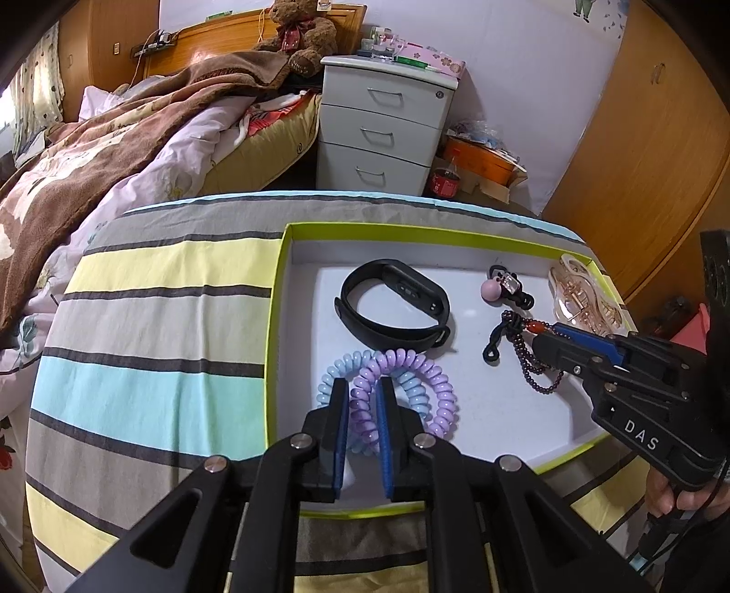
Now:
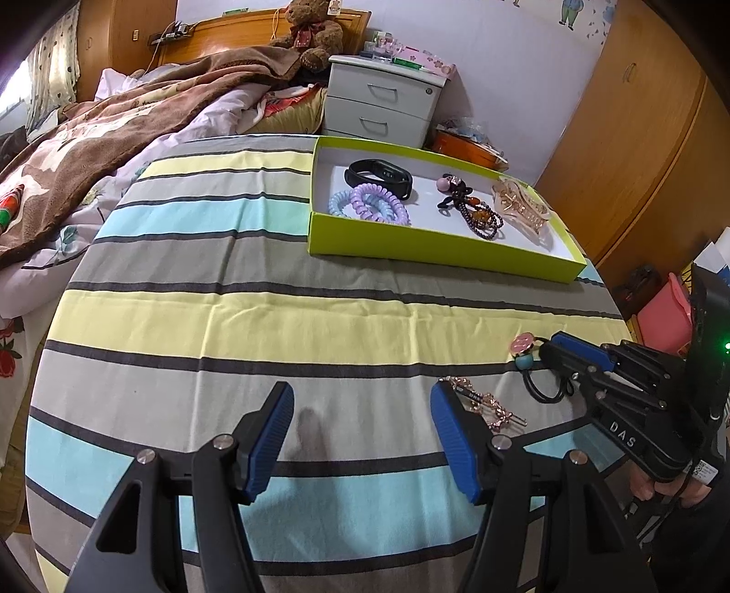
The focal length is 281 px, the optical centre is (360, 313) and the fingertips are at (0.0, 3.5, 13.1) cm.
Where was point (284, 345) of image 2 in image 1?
out of view
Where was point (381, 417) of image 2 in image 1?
out of view
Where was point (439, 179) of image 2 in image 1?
[486, 282]
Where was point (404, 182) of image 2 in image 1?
[435, 314]
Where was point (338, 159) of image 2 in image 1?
[325, 256]
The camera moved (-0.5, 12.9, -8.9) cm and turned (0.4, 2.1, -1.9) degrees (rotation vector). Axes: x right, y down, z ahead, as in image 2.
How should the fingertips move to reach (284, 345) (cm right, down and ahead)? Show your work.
In image 1: out of view, so can't triangulate
Estimated depth ≈ 14.9 cm
Right of the camera ≈ -4.2 cm
Down from the camera ≈ 1.8 cm
From the fingertips = (right, down, depth) − fingertips = (-4.2, 1.8, 14.9) − (0.0, 3.5, 13.1) = (-4.2, -1.7, 1.8) cm
Between the fingers? no
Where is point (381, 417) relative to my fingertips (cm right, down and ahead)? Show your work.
In image 1: out of view, so can't triangulate
Estimated depth ≈ 13.8 cm
Right of the camera ≈ 1.1 cm
Down from the camera ≈ 5.4 cm
From the fingertips = (right, down, depth) − fingertips = (1.1, 5.4, 13.8) − (0.0, 3.5, 13.1) = (1.1, 1.9, 0.7) cm
Between the fingers? no
